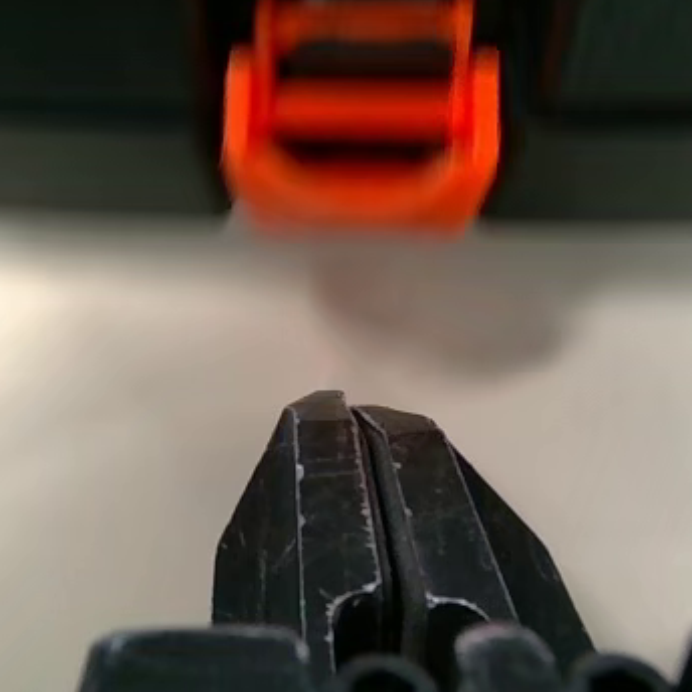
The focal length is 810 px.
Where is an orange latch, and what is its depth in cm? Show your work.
Position in the image: (445, 117)
Opposite edges: (226, 109), (497, 109)
Apparent size = 497 - 226 = 271 px
Actual size: about 2.7 cm
Distance = focal length * actual size / apparent size = 810 * 2.7 / 271 = 8.1 cm
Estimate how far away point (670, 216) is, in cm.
10.9
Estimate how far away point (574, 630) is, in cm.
6.3
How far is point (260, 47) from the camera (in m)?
0.08
